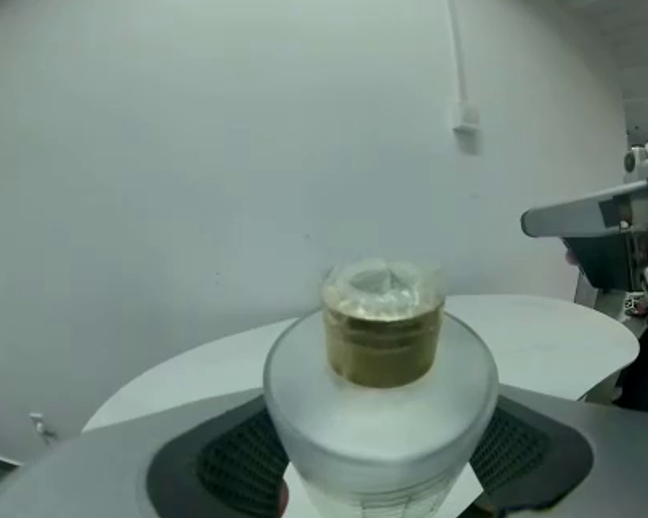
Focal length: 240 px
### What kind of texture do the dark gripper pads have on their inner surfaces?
A fine grid of bumps

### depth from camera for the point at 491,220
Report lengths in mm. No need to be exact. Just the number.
756

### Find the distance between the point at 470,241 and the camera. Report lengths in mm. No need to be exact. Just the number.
754

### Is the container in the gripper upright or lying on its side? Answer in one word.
Upright

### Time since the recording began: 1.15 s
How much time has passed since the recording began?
1.15 seconds

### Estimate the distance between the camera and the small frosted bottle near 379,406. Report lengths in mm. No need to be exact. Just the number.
53

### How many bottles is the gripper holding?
The gripper is holding one bottle.

